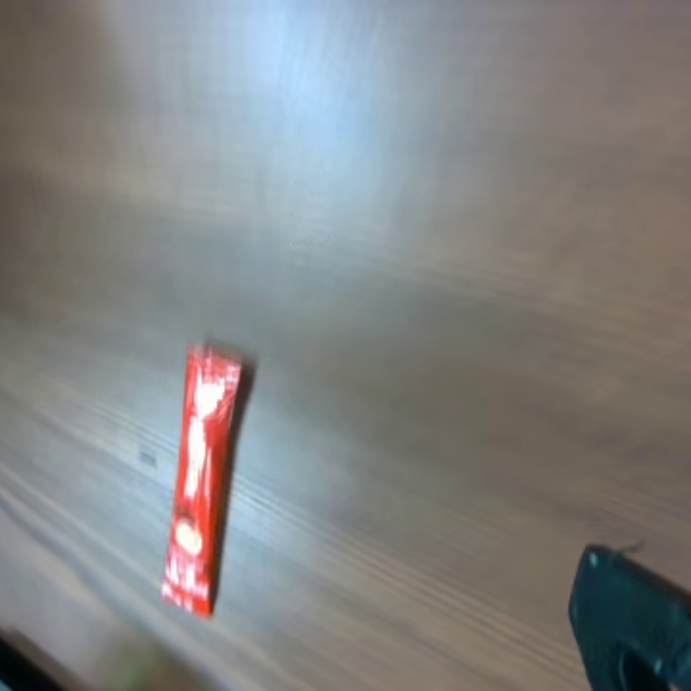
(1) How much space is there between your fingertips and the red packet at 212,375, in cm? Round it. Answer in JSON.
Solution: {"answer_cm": 22}
